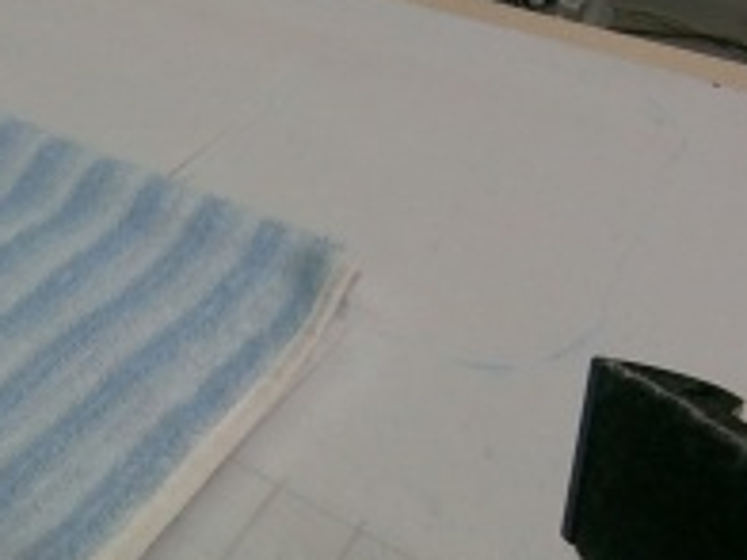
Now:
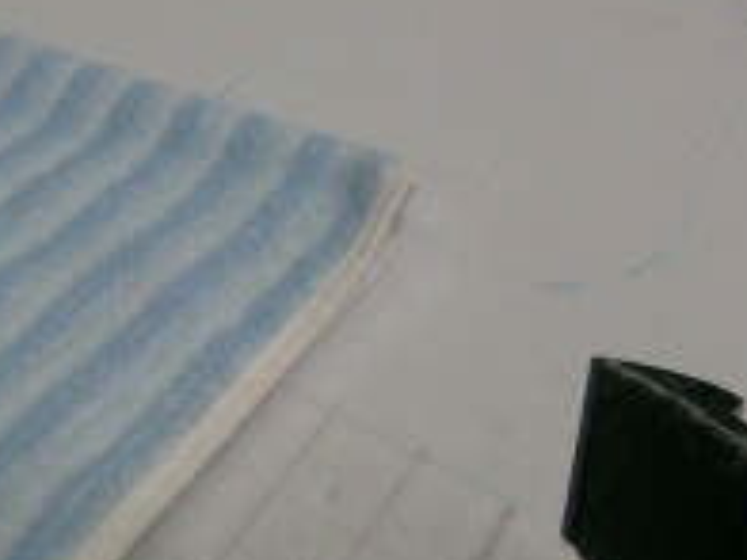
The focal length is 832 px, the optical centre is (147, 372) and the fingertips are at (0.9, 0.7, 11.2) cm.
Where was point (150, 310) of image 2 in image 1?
[108, 384]
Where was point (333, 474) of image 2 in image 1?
[277, 548]
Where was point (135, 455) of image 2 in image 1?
[90, 527]
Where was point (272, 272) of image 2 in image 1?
[226, 350]
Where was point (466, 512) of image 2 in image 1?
out of view
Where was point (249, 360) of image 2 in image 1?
[201, 435]
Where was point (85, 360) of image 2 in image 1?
[44, 432]
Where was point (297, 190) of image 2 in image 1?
[251, 271]
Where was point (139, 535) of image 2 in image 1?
out of view
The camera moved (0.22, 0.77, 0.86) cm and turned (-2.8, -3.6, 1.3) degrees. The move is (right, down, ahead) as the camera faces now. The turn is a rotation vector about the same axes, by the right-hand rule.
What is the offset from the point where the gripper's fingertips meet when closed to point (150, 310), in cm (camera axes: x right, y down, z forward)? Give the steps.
In image 1: (108, 384)
Lens distortion: small
Without the rotation = (108, 384) rotated by (2.8, 3.6, -1.3) degrees = (160, 344)
Parallax in y = 344 - 310 = 34 px
Pixels from centre = 344 - 372 = -28 px
Depth = (focal length * move down - pixels from centre * move ahead) / parallax = (832 * 0.77 - (-28) * 0.86) / 34 = (640.64 - (-24.08)) / 34 = 664.72 / 34 = 19.6 cm
Right of the camera = (x - centre x) * depth / focal length = (150 - 147) * 19.6 / 832 = 0.1 cm
Down from the camera = (y - centre y) * depth / focal length = (310 - 372) * 19.6 / 832 = -1.5 cm
From the fingertips = (right, down, depth) - fingertips = (0.1, -1.5, 19.6) - (0.9, 0.7, 11.2) = (-0.8, -2.2, 8.4) cm
Is that point where the fingertips would close? no
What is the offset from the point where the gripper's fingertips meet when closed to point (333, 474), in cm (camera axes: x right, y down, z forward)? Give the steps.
In image 1: (277, 548)
Lens distortion: small
Without the rotation = (277, 548) rotated by (2.8, 3.6, -1.3) degrees = (333, 504)
Parallax in y = 504 - 474 = 30 px
Pixels from centre = 504 - 372 = 132 px
Depth = (focal length * move down - pixels from centre * move ahead) / parallax = (832 * 0.77 - 132 * 0.86) / 30 = (640.64 - 113.52) / 30 = 527.12 / 30 = 17.6 cm
Right of the camera = (x - centre x) * depth / focal length = (333 - 147) * 17.6 / 832 = 3.9 cm
Down from the camera = (y - centre y) * depth / focal length = (474 - 372) * 17.6 / 832 = 2.2 cm
From the fingertips = (right, down, depth) - fingertips = (3.9, 2.2, 17.6) - (0.9, 0.7, 11.2) = (3.0, 1.5, 6.4) cm
Is that point where the fingertips would close? no
